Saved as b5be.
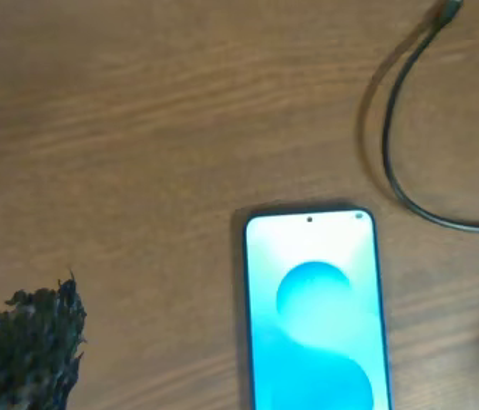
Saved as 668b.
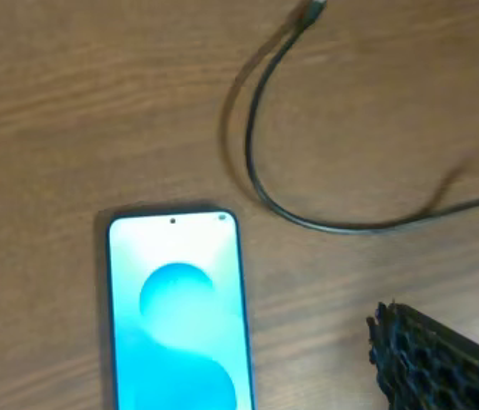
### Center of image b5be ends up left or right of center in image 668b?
left

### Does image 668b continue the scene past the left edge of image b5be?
no

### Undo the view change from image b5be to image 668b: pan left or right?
left

